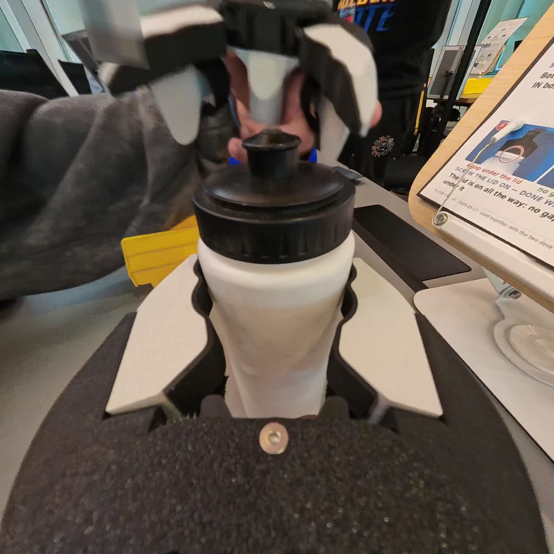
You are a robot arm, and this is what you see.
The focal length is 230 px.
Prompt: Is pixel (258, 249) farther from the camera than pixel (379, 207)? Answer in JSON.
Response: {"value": false}

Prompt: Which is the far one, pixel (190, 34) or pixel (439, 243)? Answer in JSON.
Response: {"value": "pixel (439, 243)"}

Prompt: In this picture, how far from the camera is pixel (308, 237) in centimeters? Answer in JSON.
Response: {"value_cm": 7.6}

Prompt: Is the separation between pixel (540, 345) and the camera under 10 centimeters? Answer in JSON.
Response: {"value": false}

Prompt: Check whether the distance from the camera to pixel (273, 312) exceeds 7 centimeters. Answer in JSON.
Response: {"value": true}

